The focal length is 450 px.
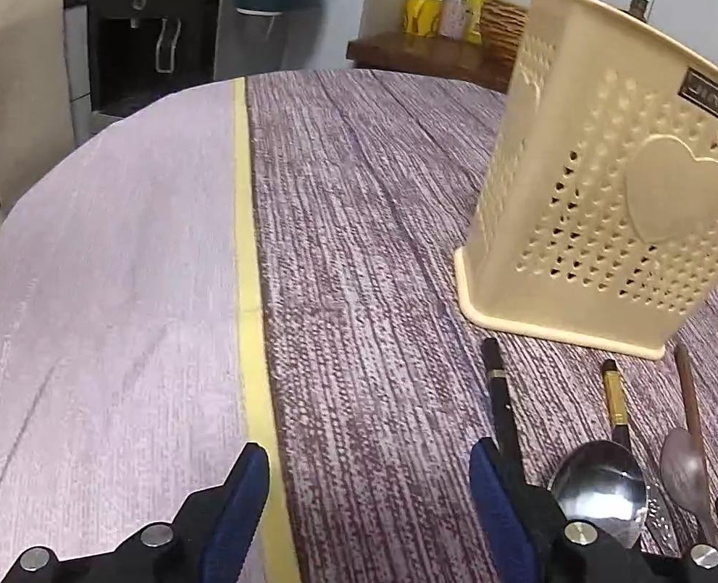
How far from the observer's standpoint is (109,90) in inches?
29.41

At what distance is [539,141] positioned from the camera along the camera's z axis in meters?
0.150

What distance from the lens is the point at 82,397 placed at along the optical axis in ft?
0.481

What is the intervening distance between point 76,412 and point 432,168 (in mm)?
284

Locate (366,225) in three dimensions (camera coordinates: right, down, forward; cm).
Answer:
(0.4, -3.9, 25.9)

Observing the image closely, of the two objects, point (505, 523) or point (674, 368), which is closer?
point (505, 523)

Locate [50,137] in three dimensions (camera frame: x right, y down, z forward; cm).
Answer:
(-62.3, -33.0, 70.5)

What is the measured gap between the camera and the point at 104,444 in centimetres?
13.5

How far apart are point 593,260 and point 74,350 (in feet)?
0.758

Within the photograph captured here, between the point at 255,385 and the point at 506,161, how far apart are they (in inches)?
5.59

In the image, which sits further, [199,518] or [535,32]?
[535,32]

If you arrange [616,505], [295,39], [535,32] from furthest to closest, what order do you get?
1. [295,39]
2. [535,32]
3. [616,505]

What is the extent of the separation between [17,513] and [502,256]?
220 millimetres

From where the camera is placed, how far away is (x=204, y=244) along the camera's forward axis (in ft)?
0.735

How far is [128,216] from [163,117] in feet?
0.511

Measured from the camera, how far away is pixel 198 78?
0.674m

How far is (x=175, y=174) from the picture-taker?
0.897ft

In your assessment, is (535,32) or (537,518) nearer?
(537,518)

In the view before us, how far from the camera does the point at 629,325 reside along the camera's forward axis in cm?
20.3

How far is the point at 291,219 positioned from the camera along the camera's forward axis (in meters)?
0.250

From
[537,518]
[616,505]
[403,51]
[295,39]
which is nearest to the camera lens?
[537,518]

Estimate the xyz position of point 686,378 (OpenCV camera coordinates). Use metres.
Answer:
(0.190, 0.046, 0.204)

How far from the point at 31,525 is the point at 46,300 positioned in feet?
0.371
